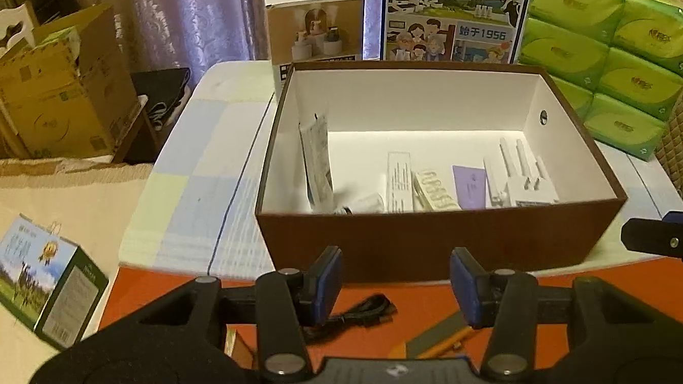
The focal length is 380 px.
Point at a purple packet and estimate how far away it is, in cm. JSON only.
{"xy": [469, 186], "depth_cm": 45.1}
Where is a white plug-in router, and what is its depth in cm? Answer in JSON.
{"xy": [518, 181], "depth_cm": 44.3}
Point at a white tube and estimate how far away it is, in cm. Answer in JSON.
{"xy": [315, 165], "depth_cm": 37.2}
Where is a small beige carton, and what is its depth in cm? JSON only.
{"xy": [315, 15], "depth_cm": 46.2}
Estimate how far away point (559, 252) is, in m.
0.369
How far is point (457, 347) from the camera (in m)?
0.324
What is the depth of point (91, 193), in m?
0.740
